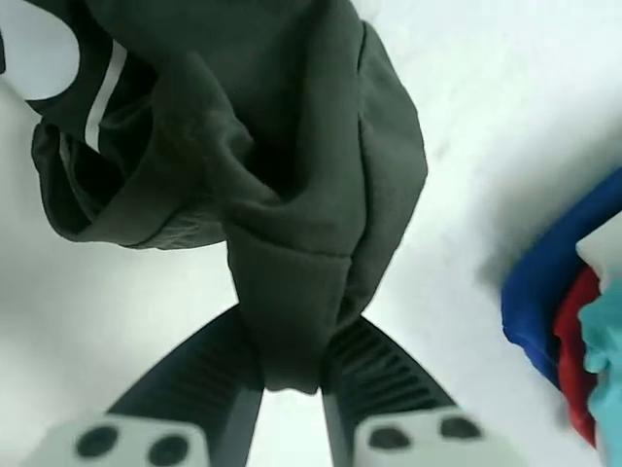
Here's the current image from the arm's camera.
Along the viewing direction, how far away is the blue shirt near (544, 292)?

Approx. 19.0 centimeters

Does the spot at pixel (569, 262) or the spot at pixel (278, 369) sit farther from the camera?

The spot at pixel (569, 262)

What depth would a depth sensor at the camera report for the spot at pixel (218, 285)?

Approx. 20.3 centimeters

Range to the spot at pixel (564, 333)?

Approx. 18.1 centimeters

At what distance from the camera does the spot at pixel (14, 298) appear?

Approx. 19.8 centimeters

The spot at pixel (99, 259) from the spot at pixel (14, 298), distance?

Approx. 4.4 centimeters

